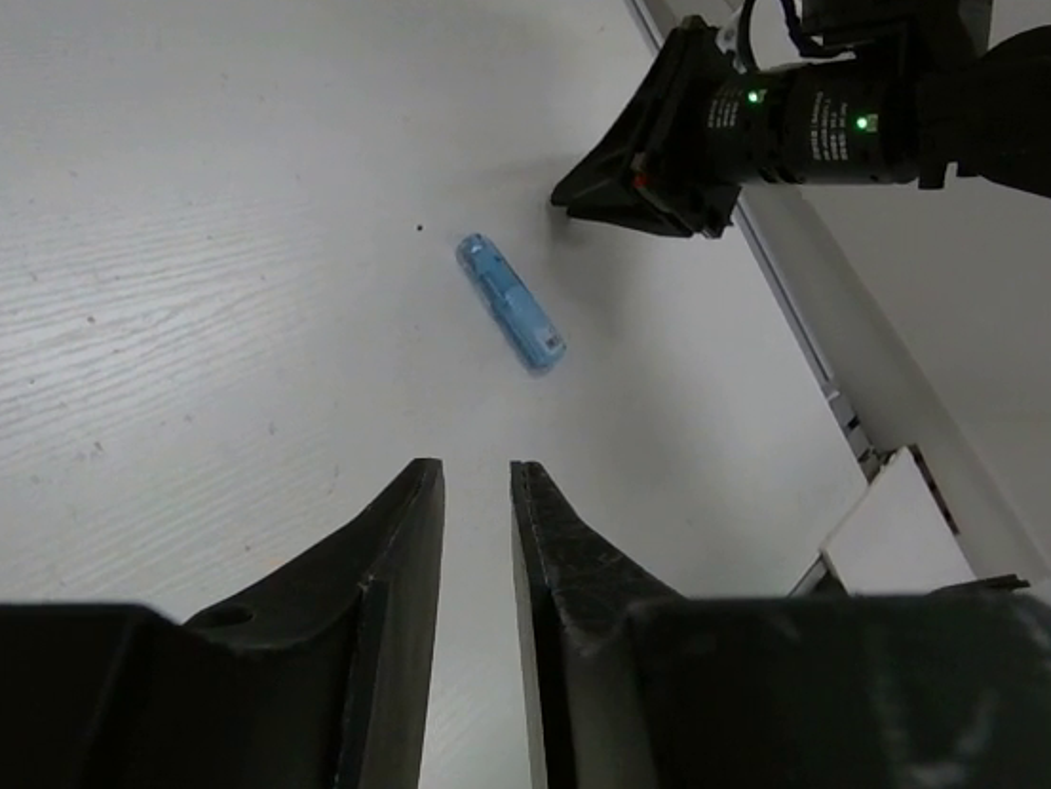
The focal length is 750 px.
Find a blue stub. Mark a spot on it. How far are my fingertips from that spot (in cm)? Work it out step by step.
Where the fingertips would meet: at (473, 474), depth ≈ 14.9 cm
Blue stub: at (512, 305), depth ≈ 41.2 cm
Ahead = object depth − fingertip depth = 41.2 − 14.9 = 26.3 cm
Right of the fingertips ≈ 1.1 cm
Down from the fingertips ≈ -6.5 cm
Distance = √(ahead² + right² + down²) = √(26.3² + 1.1² + (-6.5)²) = 27.1 cm
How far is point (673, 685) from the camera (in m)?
0.03
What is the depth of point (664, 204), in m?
0.40
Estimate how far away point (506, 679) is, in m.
0.35
